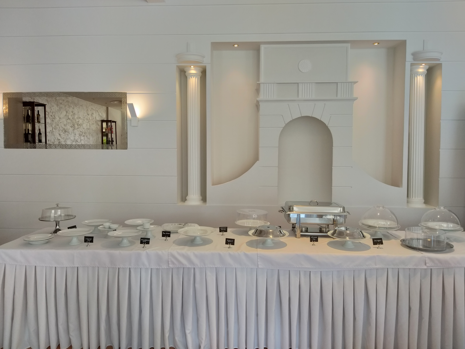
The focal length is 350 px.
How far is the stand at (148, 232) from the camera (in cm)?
308.3
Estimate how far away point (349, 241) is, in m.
2.753
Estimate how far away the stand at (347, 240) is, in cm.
280.0
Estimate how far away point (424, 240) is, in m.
2.732
